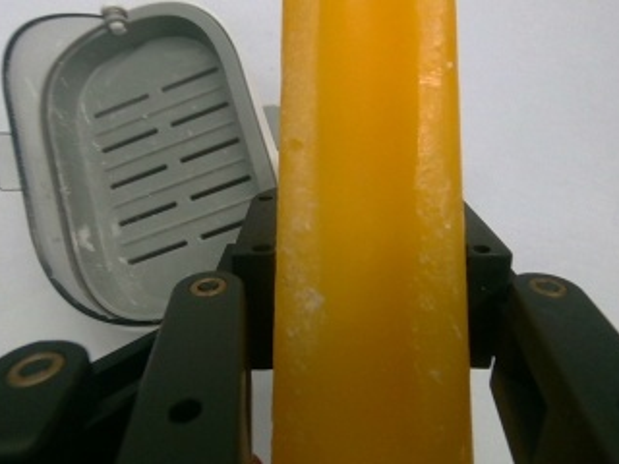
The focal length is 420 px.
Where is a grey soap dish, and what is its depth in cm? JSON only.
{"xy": [140, 157], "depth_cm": 17.1}
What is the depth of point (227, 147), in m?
0.17
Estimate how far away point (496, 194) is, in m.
0.23
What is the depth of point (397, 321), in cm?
7.2
